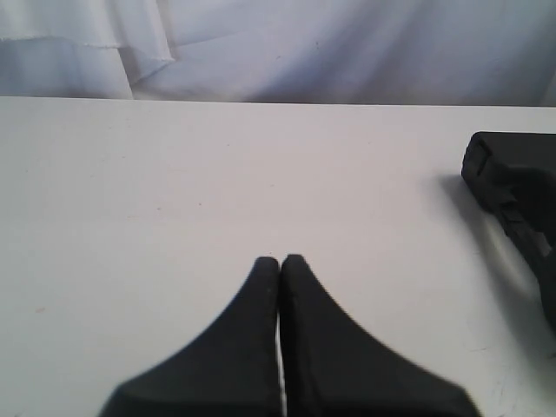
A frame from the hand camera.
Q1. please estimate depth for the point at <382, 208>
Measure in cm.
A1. 45.0

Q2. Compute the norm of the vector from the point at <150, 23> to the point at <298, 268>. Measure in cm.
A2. 77.7

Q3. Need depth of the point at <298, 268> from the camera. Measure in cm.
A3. 10.7

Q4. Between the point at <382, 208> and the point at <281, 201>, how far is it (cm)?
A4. 10.7

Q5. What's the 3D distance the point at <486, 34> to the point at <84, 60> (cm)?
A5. 71.8

